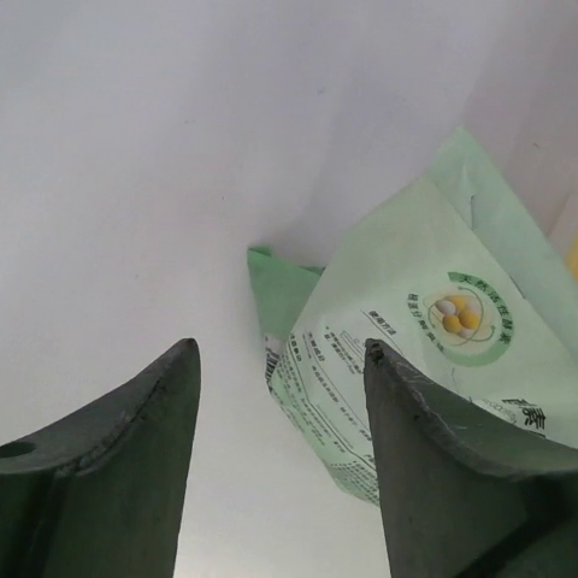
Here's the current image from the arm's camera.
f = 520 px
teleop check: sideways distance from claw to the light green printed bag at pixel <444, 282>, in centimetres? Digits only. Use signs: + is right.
+6.9

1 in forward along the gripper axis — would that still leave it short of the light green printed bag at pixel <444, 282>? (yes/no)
Yes.

